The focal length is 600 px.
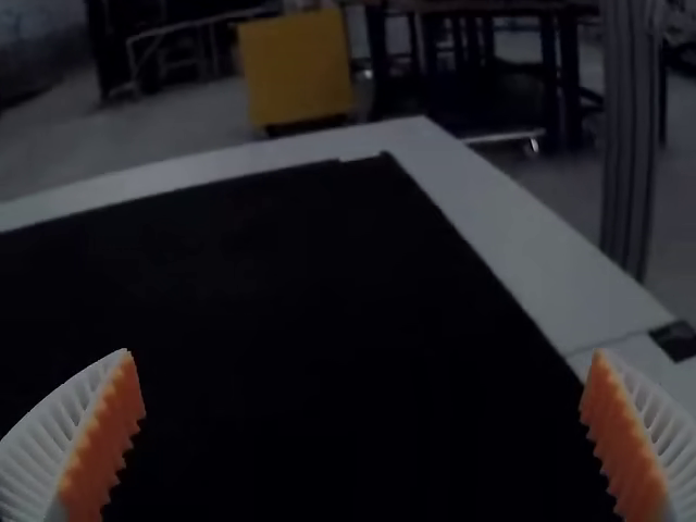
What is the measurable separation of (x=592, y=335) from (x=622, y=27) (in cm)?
61.1

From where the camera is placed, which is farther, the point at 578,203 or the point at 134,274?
the point at 578,203

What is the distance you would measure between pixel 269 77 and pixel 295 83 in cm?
14.9

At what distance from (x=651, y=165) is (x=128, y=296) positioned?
0.83 meters

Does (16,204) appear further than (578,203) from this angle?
No

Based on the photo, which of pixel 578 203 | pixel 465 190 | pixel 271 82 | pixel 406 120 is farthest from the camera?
pixel 271 82

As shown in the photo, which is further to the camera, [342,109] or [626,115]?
[342,109]

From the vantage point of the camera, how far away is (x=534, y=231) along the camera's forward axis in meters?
0.63

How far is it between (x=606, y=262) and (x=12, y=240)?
2.721 ft

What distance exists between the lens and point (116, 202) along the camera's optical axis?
2.880 ft

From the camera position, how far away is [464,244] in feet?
1.97

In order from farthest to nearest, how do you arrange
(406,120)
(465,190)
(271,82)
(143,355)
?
1. (271,82)
2. (406,120)
3. (465,190)
4. (143,355)

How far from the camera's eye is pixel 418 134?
3.291ft

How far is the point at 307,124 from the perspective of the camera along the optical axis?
3281mm

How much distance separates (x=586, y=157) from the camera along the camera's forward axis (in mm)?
2700

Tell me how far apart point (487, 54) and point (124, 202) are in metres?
3.15

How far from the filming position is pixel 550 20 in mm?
2574

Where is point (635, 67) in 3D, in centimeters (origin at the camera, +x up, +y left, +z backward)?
(33.4, -45.2, -81.5)

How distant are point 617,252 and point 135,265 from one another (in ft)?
2.65

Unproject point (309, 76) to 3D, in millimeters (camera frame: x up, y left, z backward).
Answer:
(1084, 257, -3134)

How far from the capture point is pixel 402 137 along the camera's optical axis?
1.00 m

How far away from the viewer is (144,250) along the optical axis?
0.69 meters

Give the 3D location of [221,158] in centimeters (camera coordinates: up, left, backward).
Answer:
(20.3, 23.6, -101.1)
